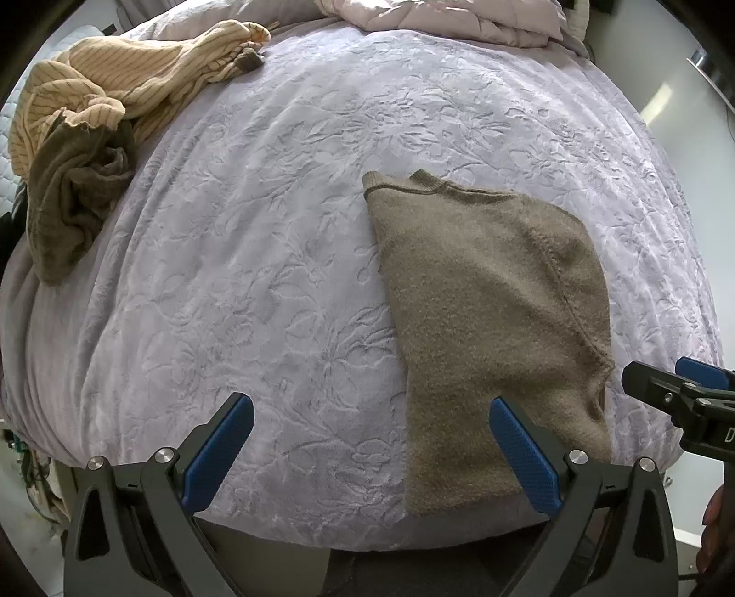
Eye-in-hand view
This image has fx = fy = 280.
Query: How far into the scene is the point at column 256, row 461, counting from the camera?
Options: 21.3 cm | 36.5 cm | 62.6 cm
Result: 21.3 cm
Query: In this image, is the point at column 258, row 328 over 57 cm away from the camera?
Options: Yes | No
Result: No
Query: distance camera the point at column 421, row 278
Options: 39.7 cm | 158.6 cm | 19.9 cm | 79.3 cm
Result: 19.9 cm
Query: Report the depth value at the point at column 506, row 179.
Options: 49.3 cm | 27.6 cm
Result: 27.6 cm
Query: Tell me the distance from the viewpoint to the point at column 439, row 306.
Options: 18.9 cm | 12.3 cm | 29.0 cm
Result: 18.9 cm
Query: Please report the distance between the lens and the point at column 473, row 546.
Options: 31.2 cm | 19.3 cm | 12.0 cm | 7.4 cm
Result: 19.3 cm
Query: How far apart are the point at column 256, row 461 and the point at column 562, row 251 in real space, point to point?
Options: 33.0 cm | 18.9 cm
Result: 33.0 cm
